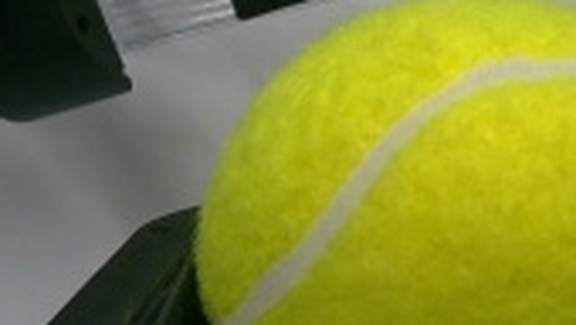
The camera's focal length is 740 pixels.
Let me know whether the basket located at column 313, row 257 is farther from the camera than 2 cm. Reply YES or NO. I can't tell, because I don't see any basket.
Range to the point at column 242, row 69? The depth is 27.2 cm.
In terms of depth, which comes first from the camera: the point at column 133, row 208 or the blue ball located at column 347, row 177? I'd need a view that shows the blue ball, and this one doesn't.
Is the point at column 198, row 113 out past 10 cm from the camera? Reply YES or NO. YES
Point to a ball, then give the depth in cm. column 486, row 282, 4.9 cm
